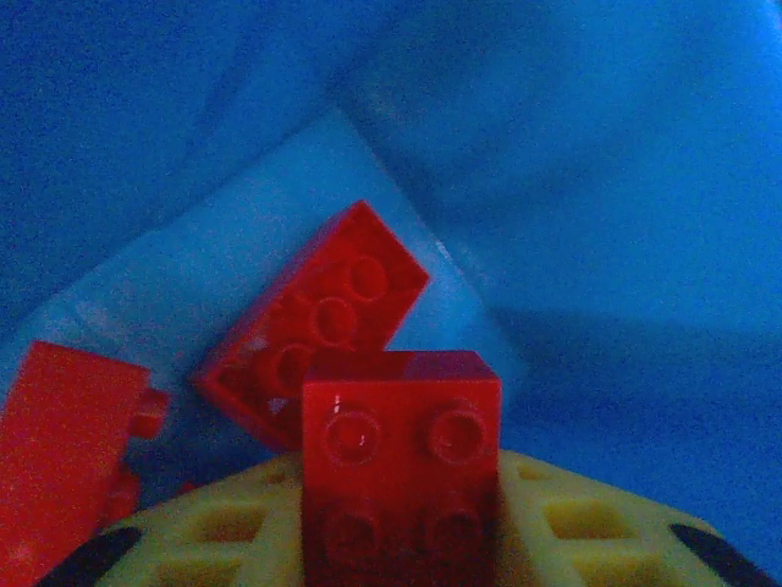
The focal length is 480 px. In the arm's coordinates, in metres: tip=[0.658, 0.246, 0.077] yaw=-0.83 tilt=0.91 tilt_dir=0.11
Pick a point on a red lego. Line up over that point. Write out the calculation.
Red lego: at (403, 424)
Spot straight below the gripper: (399, 476)
Gap right in the picture: about -0.012 m
Gap up in the picture: about 0.011 m
Picture right, in the arm's axes = (cos(yaw), sin(yaw)) = (cos(-0.83), sin(-0.83)) = (0.675, -0.738)
Picture up, in the arm's axes = (-sin(yaw), cos(yaw)) = (0.738, 0.675)
Move = gap right * picture right + gap up * picture up = -0.012 * (0.675, -0.738) + 0.011 * (0.738, 0.675) = (0.000, 0.016) m
Goal = tip + move = (0.658, 0.246) + (0.000, 0.016) = (0.658, 0.262) m
Distance to move = sqrt(0.000^2 + 0.016^2) = 0.016 m
Already lined up (within 0.02 m)? 0.016 < 0.02, so yes
